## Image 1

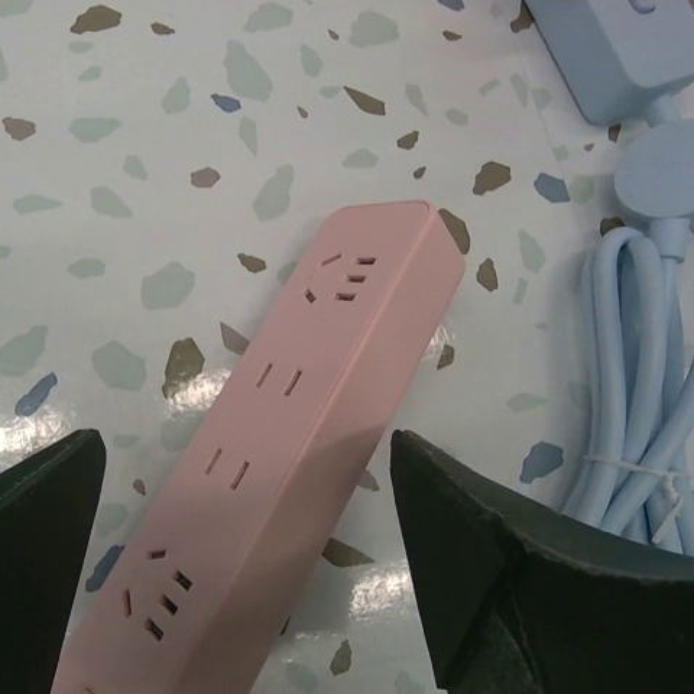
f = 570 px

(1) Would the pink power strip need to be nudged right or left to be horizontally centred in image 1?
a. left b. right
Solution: b
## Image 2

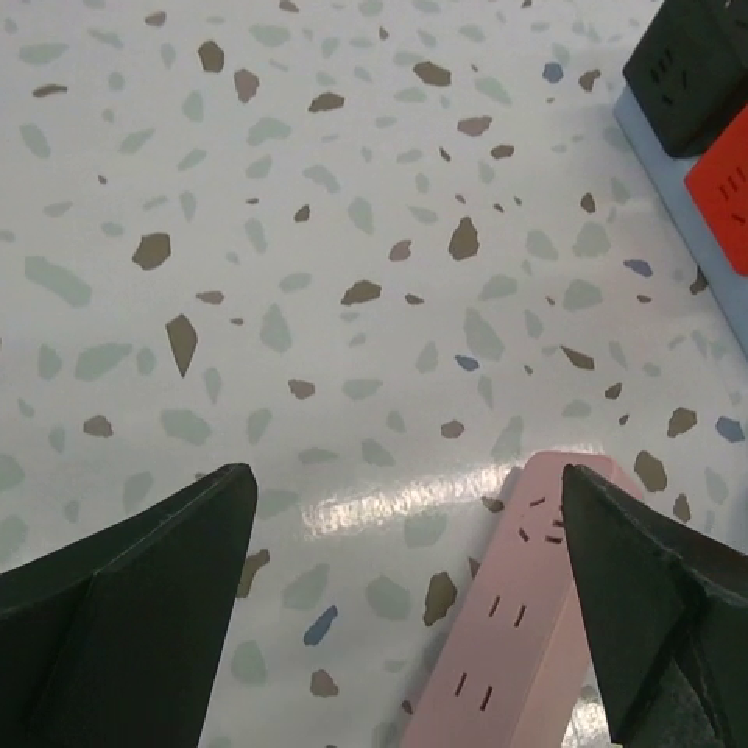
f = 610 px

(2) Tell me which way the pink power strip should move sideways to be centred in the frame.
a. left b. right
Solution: a
